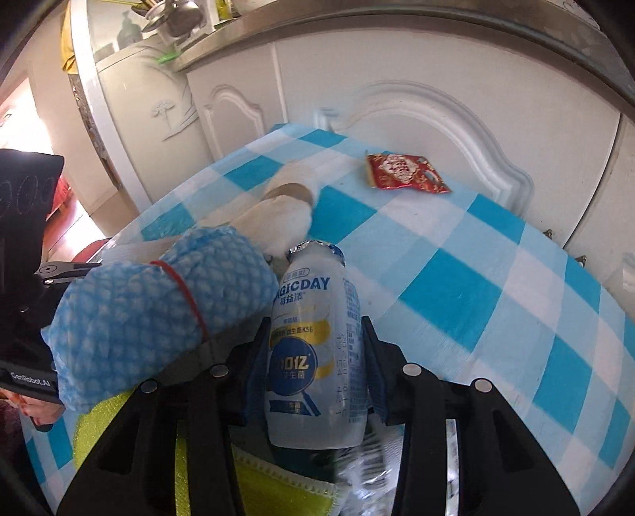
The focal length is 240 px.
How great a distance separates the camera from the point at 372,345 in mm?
92

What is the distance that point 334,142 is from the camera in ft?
0.913

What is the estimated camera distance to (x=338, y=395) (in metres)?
0.080

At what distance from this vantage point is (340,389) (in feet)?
0.268

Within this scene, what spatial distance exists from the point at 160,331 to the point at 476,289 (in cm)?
17.8

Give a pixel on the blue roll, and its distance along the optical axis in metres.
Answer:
(159, 310), 0.079 metres

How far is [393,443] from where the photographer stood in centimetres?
9.0

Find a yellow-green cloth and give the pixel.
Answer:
(286,488)

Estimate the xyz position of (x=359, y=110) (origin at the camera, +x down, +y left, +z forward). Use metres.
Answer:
(-0.181, -0.048, 0.246)

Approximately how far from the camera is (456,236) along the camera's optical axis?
0.552 ft

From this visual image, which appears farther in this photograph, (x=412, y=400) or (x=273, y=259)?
(x=273, y=259)

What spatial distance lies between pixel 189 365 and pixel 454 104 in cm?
29.4

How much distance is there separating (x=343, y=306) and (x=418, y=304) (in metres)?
0.064

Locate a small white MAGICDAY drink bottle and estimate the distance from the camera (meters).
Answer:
(314, 349), 0.089 meters

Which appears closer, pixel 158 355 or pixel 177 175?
pixel 158 355

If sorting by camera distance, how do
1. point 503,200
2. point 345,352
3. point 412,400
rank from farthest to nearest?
point 503,200 → point 345,352 → point 412,400

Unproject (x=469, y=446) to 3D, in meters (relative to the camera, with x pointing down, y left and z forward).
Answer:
(0.055, -0.045, 0.047)

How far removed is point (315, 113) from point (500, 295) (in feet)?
1.012

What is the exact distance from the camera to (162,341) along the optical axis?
0.262 feet

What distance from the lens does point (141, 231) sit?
212mm
